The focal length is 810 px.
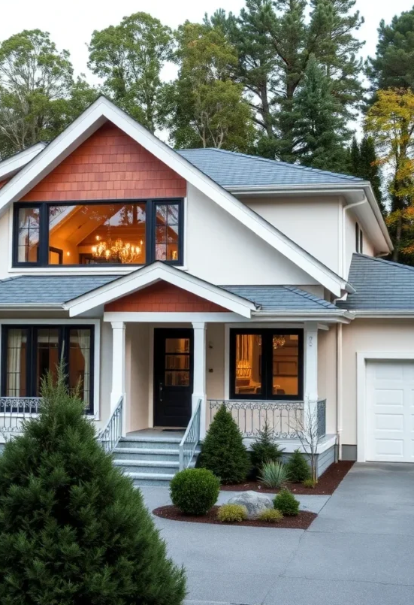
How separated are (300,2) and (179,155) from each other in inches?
1291

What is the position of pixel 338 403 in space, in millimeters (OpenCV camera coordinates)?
(2740, 2099, 16758)

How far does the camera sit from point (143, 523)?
556 centimetres

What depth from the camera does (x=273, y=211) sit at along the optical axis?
1720 cm

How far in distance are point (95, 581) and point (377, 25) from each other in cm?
4346

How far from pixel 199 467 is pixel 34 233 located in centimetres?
654

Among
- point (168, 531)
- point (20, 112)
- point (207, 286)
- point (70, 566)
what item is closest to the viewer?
point (70, 566)

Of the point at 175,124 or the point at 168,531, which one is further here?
the point at 175,124

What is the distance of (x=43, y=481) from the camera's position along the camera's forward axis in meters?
5.27

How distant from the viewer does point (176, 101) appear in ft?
133

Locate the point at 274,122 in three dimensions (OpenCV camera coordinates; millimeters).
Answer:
(3413, -9099, 40833)

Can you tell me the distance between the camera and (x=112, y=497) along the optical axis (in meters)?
5.44

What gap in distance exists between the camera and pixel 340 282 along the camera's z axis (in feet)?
50.0

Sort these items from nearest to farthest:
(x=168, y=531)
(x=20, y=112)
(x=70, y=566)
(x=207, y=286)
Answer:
(x=70, y=566), (x=168, y=531), (x=207, y=286), (x=20, y=112)

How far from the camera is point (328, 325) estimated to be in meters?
16.6

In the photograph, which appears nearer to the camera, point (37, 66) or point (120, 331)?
point (120, 331)

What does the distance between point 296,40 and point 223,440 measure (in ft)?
112

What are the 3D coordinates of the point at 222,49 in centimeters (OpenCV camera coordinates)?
(80, -1283, 4104)

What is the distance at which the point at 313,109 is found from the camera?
124 feet

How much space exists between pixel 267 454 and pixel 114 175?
6681mm

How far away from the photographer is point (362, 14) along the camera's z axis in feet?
149

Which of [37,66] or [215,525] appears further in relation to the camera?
[37,66]

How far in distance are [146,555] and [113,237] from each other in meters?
12.2
